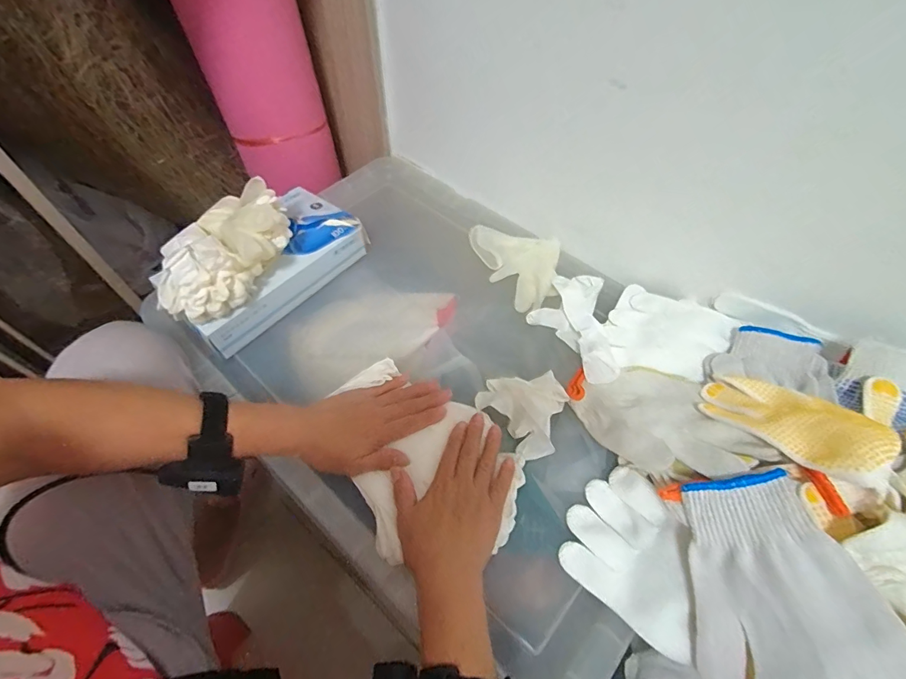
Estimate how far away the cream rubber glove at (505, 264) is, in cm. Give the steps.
Edge pixels: (470, 244), (560, 244)
True span ~ 13.2 cm
Span in pixels = 560 - 470 = 90 px
Focal length ~ 430 px
Distance = focal length * true span / span in pixels = 430 * 13.2 / 90 = 63.1 cm
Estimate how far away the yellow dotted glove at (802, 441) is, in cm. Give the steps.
Edge pixels: (701, 390), (894, 464)
True span ~ 18.8 cm
Span in pixels = sqrt((894 - 701)**2 + (464 - 390)**2) = 207 px
Distance = focal length * true span / span in pixels = 430 * 18.8 / 207 = 39.1 cm
